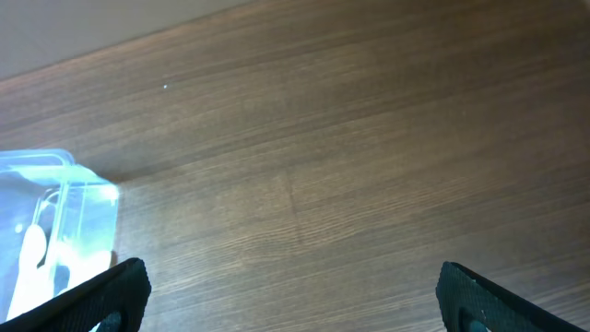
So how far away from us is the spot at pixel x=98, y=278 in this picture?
7.6 centimetres
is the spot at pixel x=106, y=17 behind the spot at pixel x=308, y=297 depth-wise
yep
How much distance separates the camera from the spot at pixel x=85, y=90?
44.5 centimetres
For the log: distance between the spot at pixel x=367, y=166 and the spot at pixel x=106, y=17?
42.1 centimetres
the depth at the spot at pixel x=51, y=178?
36.7 centimetres
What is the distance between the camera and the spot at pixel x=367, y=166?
37.6 centimetres
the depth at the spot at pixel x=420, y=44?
42.9 centimetres
